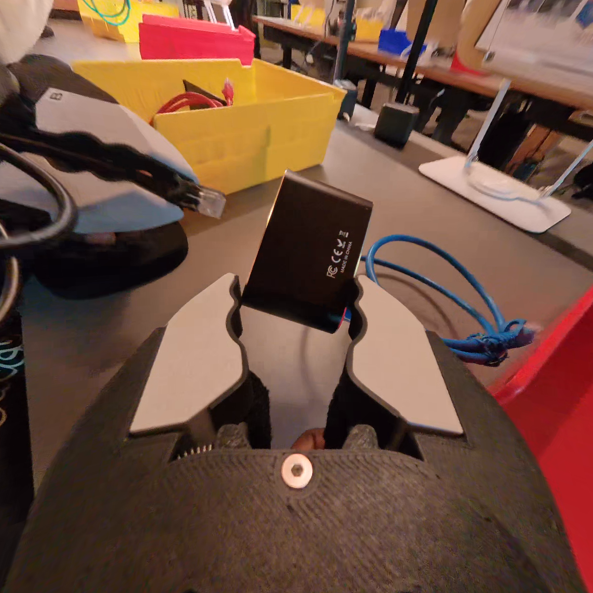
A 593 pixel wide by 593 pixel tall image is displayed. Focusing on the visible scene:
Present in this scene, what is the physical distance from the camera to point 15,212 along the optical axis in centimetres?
11.6

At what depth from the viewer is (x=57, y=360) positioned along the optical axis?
0.184 m

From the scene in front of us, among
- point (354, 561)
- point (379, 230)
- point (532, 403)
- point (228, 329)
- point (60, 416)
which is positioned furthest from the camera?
point (379, 230)

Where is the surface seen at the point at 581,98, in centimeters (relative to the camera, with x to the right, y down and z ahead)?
(35.3, -24.6, 31.3)

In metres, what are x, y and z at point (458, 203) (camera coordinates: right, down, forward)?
(0.262, -0.152, 0.411)

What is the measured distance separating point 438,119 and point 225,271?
2395 millimetres

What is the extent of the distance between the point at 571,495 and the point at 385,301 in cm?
19.7

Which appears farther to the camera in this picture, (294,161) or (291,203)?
(294,161)

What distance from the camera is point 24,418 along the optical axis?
16.4 centimetres

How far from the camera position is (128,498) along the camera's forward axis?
47 millimetres

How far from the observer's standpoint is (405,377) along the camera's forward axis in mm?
74

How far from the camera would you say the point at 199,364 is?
7.7 centimetres

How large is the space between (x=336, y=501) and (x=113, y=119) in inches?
6.91

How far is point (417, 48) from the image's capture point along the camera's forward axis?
1.221 meters

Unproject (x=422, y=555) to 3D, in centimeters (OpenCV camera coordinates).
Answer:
(2.0, 4.0, 4.1)

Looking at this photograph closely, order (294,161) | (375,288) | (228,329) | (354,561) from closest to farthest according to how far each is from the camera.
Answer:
(354,561)
(228,329)
(375,288)
(294,161)

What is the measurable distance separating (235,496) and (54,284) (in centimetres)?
25.3

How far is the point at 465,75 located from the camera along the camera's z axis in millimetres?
1423

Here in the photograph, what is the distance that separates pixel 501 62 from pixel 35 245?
1.830 feet

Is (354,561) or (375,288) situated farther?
(375,288)

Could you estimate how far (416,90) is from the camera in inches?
61.28

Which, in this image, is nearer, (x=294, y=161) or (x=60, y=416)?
(x=60, y=416)

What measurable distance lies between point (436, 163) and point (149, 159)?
0.541 meters
